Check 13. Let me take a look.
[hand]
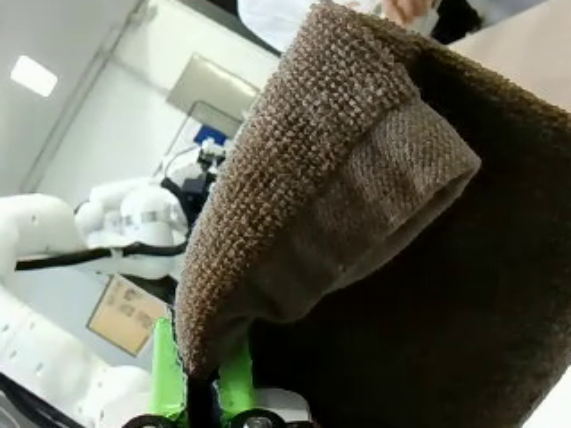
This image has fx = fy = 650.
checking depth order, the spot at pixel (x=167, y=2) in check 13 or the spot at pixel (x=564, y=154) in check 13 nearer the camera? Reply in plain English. The spot at pixel (x=564, y=154) in check 13, by the look of it.
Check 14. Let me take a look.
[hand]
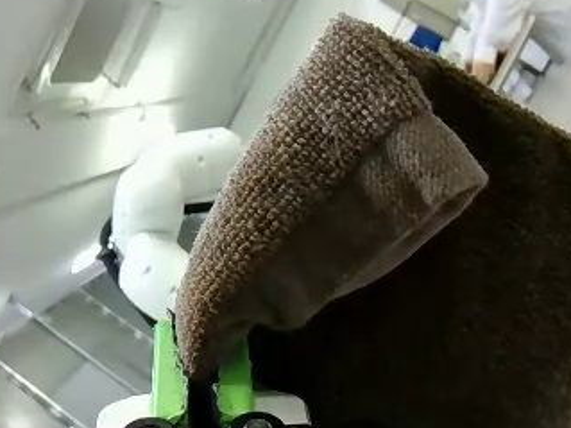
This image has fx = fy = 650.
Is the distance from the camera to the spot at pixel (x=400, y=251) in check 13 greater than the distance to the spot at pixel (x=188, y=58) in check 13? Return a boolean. false
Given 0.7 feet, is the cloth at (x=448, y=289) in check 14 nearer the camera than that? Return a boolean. true
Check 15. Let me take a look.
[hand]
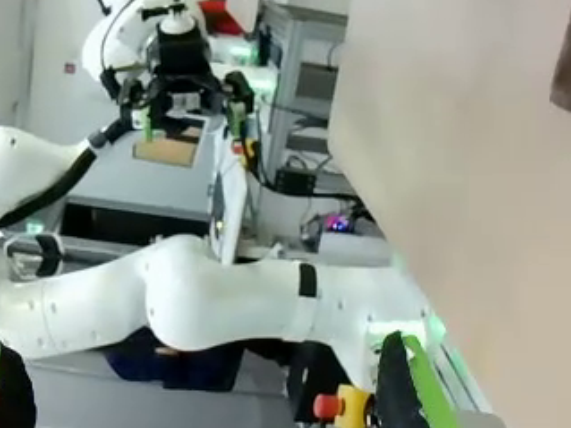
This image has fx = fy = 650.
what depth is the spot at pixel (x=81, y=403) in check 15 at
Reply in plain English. The camera is 12.2 feet from the spot at pixel (x=81, y=403) in check 15.
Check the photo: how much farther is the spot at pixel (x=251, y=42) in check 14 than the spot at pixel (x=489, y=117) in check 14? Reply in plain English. Around 16.6 feet, I think.
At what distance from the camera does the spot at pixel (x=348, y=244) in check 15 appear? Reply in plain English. 8.0 feet.
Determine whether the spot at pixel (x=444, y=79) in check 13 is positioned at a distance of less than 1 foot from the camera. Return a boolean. true
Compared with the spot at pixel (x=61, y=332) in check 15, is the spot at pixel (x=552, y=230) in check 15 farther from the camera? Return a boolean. false
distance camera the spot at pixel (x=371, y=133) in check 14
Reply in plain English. Roughly 0.4 feet from the viewpoint.
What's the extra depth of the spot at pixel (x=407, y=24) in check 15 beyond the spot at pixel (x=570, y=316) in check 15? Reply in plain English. About 1.1 feet.
